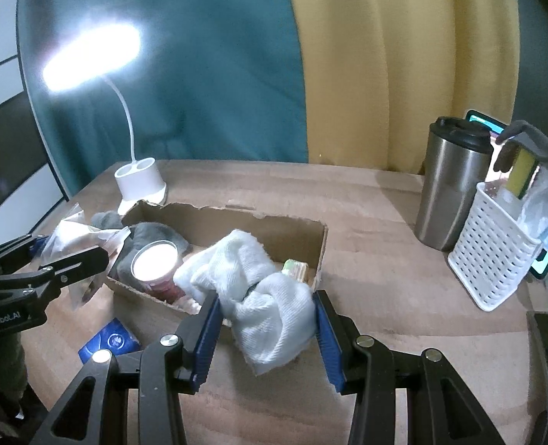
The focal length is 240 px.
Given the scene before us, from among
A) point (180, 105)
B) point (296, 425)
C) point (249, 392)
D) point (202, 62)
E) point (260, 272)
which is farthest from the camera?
point (180, 105)

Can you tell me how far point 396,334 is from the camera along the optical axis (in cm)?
19.5

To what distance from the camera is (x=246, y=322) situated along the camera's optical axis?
0.103 m

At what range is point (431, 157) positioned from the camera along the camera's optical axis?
0.748 feet

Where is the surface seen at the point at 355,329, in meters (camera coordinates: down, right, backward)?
(0.041, 0.032, -0.081)

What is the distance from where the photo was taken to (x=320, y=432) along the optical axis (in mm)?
135

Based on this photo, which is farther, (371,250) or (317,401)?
(371,250)

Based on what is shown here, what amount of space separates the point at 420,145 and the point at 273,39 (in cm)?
34.7

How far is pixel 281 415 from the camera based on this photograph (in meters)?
0.150

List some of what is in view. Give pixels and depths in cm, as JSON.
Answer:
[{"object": "crumpled white cloth", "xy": [258, 300], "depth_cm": 10.7}]

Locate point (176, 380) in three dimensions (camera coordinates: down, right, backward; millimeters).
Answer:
(50, -31, -58)

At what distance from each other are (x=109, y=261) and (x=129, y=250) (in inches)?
4.96

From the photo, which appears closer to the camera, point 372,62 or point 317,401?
point 317,401

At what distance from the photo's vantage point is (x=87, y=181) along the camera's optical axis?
57.5cm

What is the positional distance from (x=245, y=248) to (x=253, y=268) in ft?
0.047

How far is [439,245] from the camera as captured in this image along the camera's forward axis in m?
0.263

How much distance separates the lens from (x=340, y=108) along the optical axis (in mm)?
381

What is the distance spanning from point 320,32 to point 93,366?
45.2 centimetres
